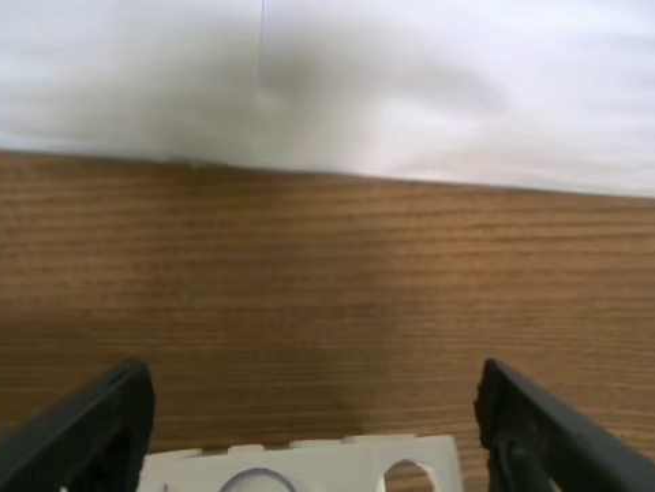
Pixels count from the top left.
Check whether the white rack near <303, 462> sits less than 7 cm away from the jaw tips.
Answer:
yes
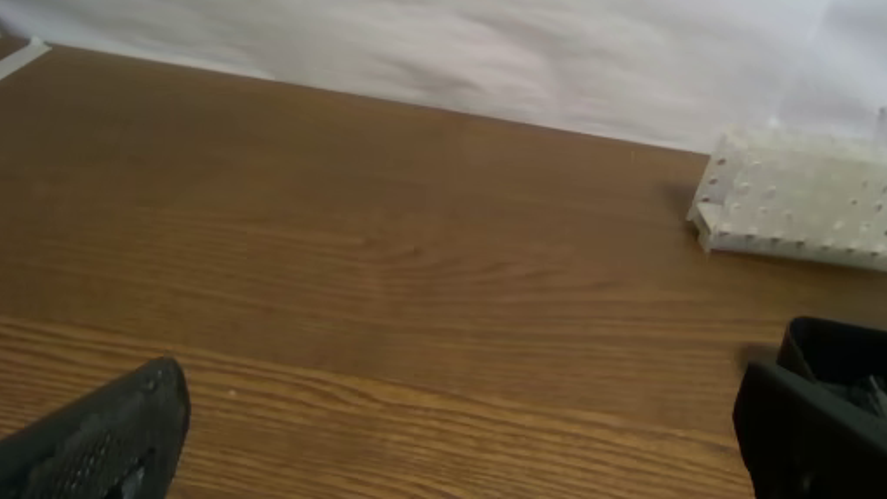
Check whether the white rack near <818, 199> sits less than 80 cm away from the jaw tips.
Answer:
yes
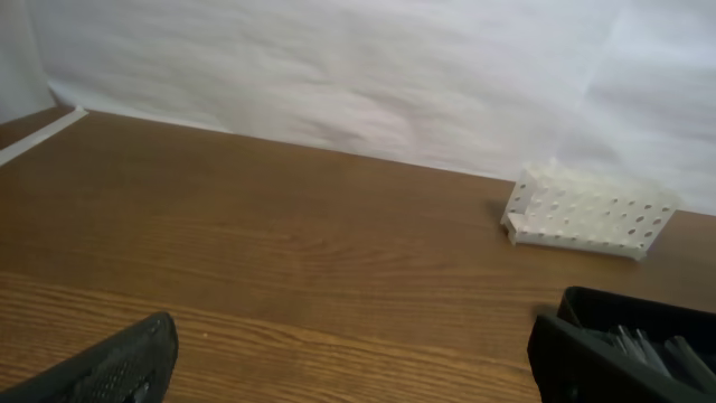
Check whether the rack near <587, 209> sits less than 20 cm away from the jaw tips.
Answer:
no
